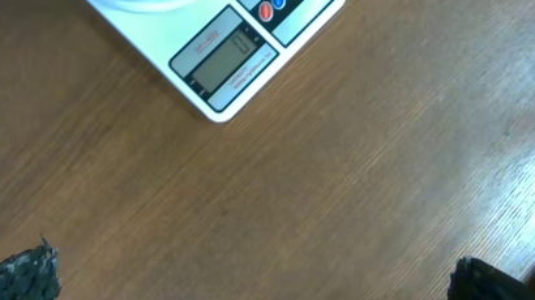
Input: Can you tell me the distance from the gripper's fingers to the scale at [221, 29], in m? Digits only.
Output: 0.258
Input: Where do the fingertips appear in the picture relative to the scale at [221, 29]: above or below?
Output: below
